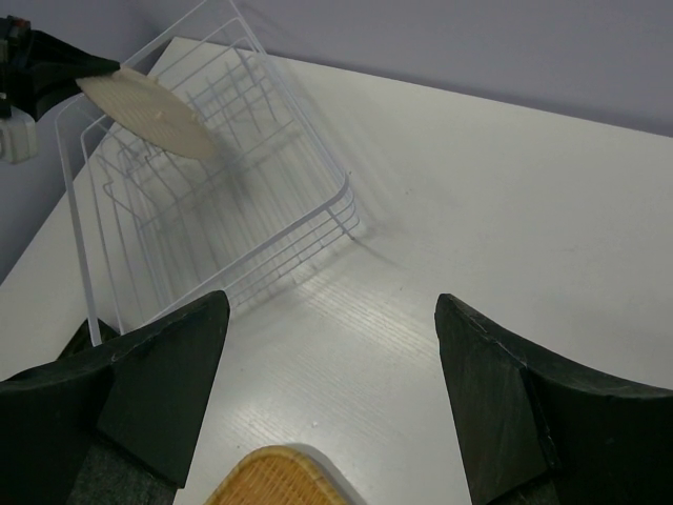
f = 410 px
How far do I need to slide sideways to line up with the small round yellow woven-look plate at pixel (274, 476)? I need it in cm. Use a full sentence.

Compared with the fingertips, the small round yellow woven-look plate at pixel (274, 476) sits off to the side by 6.3 centimetres to the left.

How far ahead, along the approach direction, is the small round yellow woven-look plate at pixel (274, 476) from the gripper fingers? I need it in cm. Use a full sentence.

The fingertips would draw level with the small round yellow woven-look plate at pixel (274, 476) after a forward move of 0.6 centimetres.

